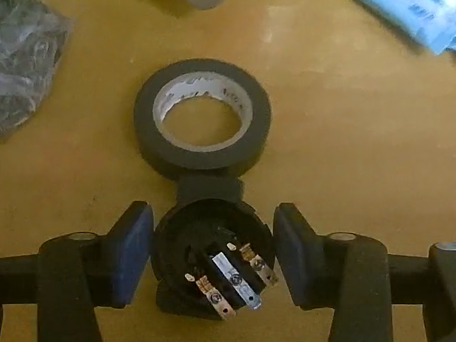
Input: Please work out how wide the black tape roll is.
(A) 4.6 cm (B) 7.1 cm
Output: (B) 7.1 cm
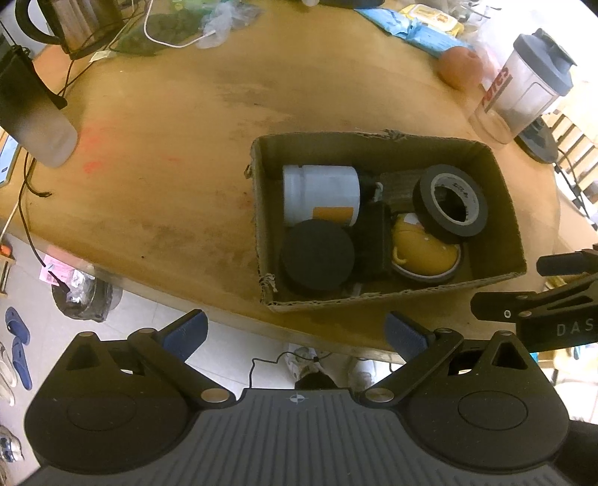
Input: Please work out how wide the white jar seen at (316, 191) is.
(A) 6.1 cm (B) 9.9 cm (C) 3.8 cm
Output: (A) 6.1 cm
